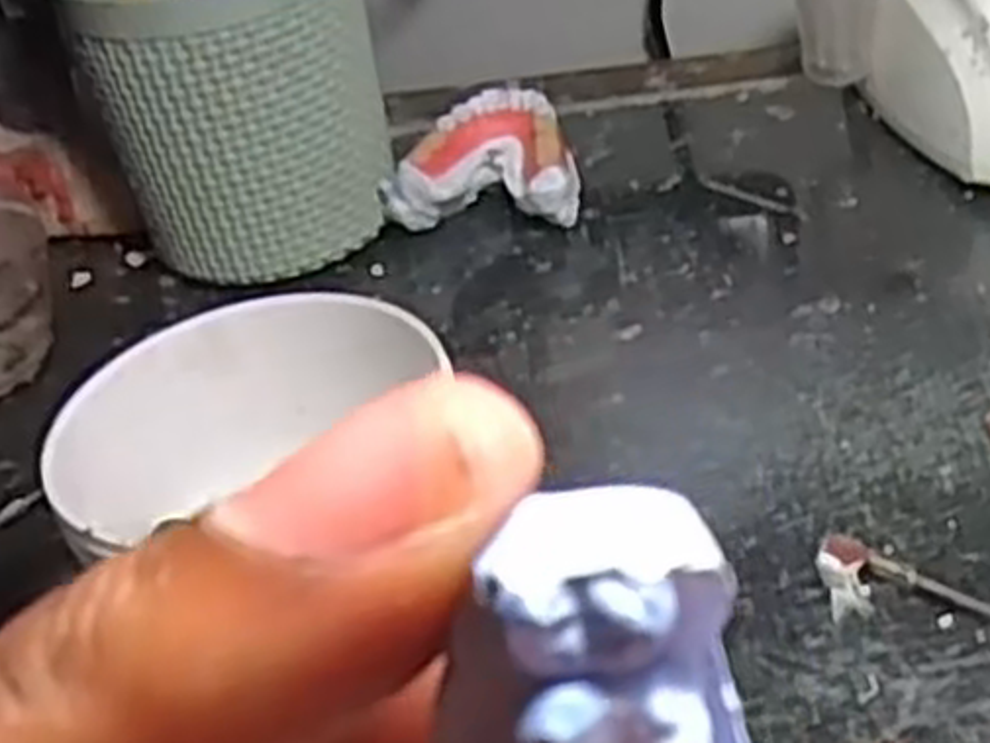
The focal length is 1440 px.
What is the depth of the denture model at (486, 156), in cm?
51.0
